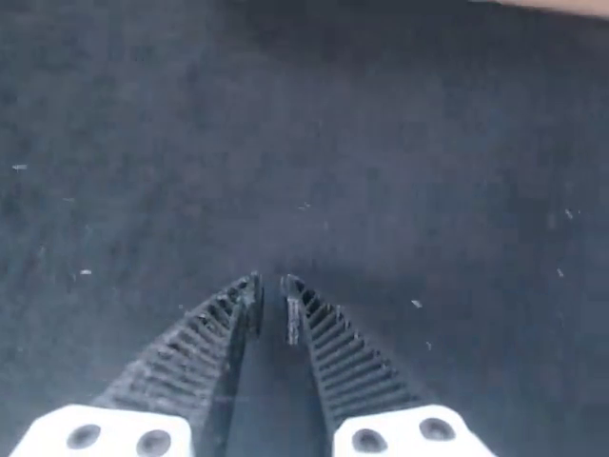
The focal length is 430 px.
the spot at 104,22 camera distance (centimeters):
13.5
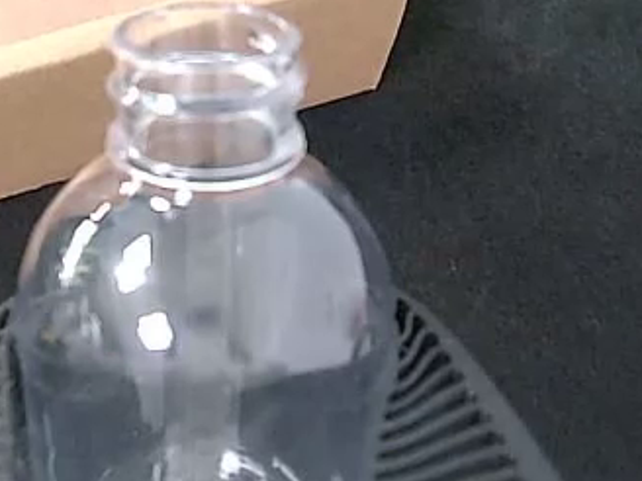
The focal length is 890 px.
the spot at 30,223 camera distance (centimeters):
20.2
